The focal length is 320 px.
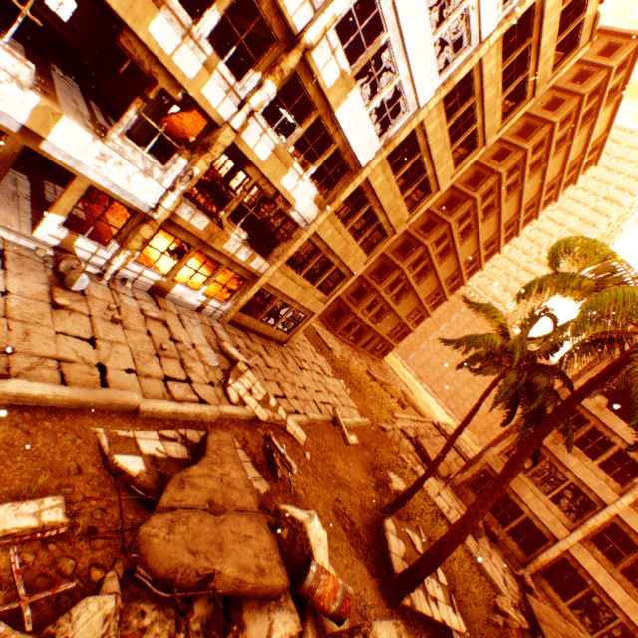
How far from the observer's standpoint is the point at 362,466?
47.6 feet

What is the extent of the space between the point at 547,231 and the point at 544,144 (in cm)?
5053

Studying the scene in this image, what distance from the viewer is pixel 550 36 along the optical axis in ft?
43.6

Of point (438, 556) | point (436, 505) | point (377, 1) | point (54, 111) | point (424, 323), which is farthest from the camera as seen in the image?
point (424, 323)

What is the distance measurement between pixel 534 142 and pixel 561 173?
35.5 feet

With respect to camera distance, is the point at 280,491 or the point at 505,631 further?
the point at 505,631

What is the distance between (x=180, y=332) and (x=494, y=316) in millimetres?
10820

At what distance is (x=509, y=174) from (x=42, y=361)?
37.4 metres

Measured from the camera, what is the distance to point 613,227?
7200 cm

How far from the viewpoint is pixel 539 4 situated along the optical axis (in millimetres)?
12062

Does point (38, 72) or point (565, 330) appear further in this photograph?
point (565, 330)

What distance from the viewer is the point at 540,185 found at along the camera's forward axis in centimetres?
3553

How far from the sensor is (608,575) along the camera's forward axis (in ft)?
50.5

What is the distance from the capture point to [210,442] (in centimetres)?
696

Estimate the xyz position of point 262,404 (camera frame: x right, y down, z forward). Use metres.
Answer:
(-1.98, 2.99, 11.20)

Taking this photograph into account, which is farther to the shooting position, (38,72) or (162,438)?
(38,72)

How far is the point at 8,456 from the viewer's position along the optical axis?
4.55 m

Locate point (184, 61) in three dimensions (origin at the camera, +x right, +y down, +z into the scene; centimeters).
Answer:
(-315, -605, 748)

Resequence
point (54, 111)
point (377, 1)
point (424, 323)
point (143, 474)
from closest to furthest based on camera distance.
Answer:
point (143, 474) < point (54, 111) < point (377, 1) < point (424, 323)

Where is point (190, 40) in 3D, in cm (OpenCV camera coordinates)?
(-297, -646, 739)

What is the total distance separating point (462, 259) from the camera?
37.5m

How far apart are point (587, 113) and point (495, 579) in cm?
4125

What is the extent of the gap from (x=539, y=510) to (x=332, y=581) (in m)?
17.7
